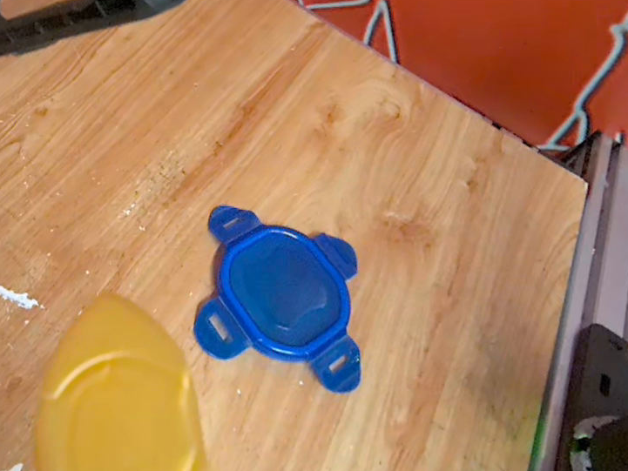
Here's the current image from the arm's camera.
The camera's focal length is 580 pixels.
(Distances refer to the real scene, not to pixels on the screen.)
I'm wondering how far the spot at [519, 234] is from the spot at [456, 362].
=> My estimate is 132 millimeters.
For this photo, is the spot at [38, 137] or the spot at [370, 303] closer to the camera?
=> The spot at [38, 137], I think.
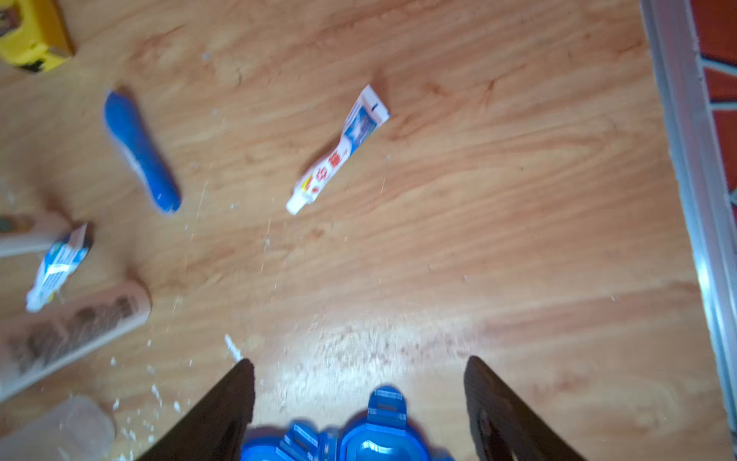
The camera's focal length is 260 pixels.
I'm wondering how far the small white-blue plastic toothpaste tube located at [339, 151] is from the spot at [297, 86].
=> My estimate is 69 millimeters.
